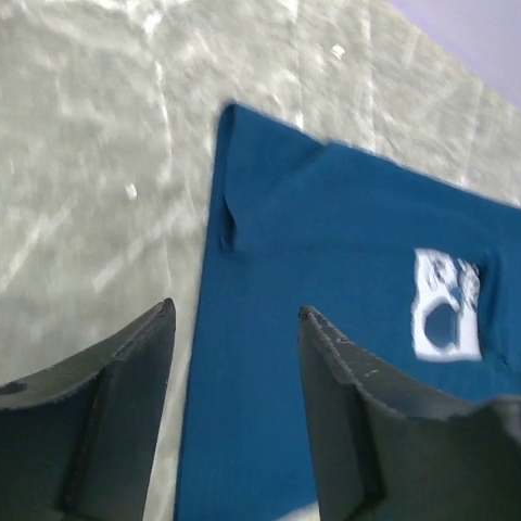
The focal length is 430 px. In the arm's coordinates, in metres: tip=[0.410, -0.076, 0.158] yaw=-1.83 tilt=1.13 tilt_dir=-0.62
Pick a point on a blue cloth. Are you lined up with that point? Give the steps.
Blue cloth: pixel (330, 228)
Spot straight below the gripper: (105, 312)
Gap right in the picture ≈ 0.186 m
Gap up in the picture ≈ 0.076 m
Picture right, in the arm's axes = (cos(yaw), sin(yaw)) = (cos(-1.83), sin(-1.83)) = (-0.256, -0.967)
Picture up, in the arm's axes = (-sin(yaw), cos(yaw)) = (0.967, -0.256)
Move = gap right × picture right + gap up × picture up = 0.186 × (-0.256, -0.967) + 0.076 × (0.967, -0.256) = (0.026, -0.199) m
New position = tip + move = (0.410, -0.076) + (0.026, -0.199) = (0.436, -0.275) m
Distance to move = √(0.026² + (-0.199)²) = 0.201 m
Lined up (within 0.02 m)? 0.201 ≥ 0.02, so no
